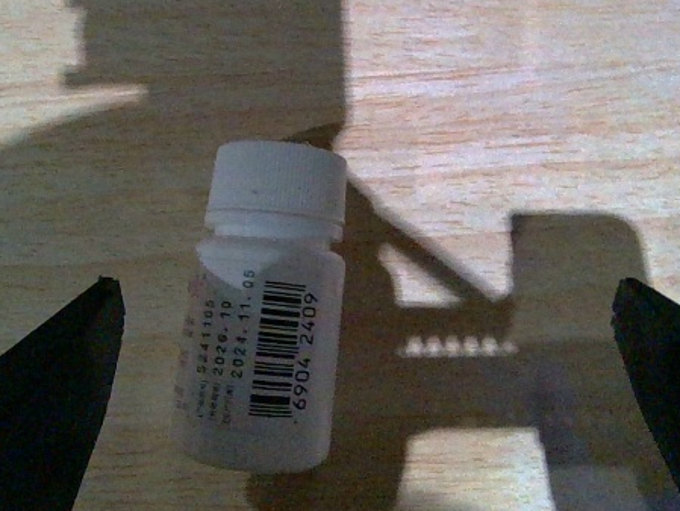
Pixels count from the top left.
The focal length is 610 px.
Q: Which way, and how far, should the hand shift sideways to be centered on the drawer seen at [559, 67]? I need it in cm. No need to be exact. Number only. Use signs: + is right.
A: +5
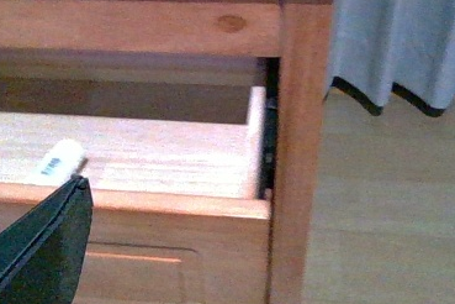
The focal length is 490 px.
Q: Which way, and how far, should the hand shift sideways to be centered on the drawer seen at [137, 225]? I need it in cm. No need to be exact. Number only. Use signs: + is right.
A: -8
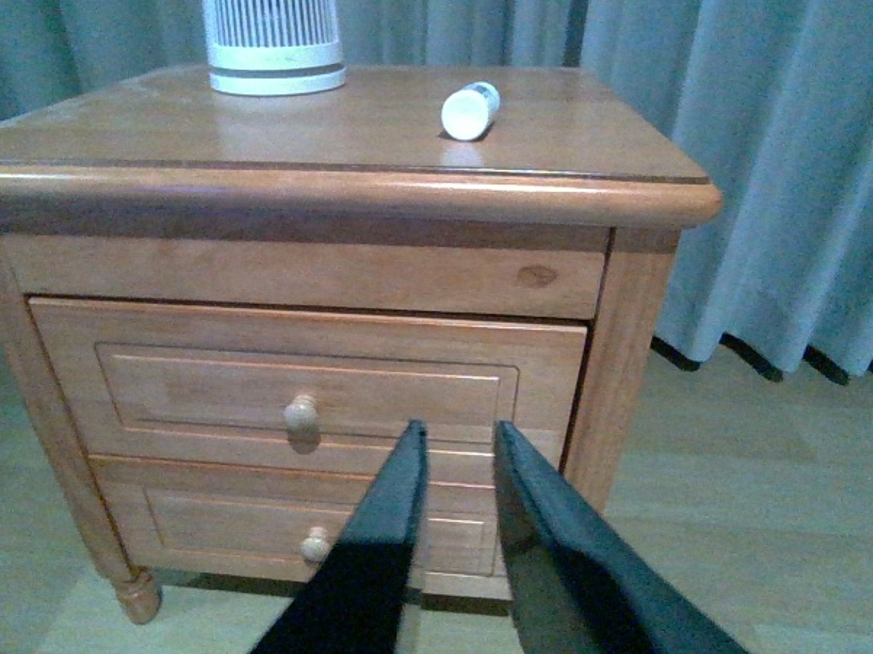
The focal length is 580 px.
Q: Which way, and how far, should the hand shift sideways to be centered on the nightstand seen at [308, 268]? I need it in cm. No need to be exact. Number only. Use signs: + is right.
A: -7
